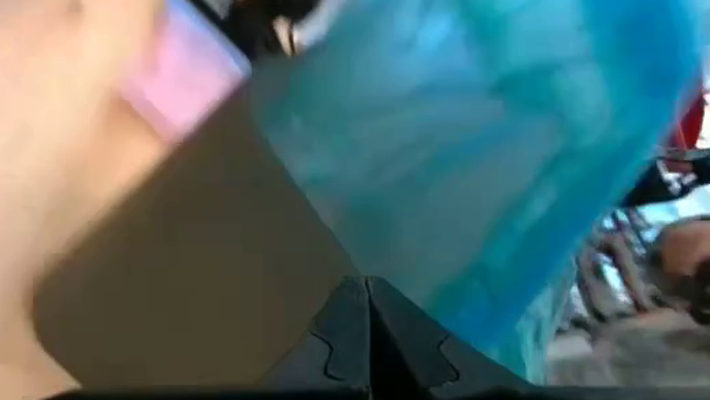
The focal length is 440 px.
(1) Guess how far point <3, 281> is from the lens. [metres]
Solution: 0.260 m
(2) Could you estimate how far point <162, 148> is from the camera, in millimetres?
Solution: 418 mm
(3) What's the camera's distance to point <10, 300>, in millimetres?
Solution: 258 mm
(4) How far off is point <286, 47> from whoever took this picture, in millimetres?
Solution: 593 mm
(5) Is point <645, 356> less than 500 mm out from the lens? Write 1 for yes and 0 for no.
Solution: 0
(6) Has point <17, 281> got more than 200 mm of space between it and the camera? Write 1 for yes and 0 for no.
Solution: 1
